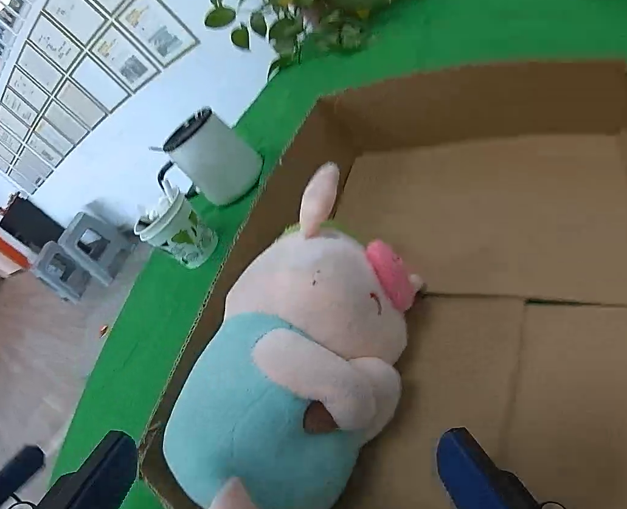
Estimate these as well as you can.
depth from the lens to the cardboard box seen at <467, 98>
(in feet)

0.9 feet

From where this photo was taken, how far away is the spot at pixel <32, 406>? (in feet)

6.7 feet

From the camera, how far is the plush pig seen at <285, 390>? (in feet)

0.4 feet

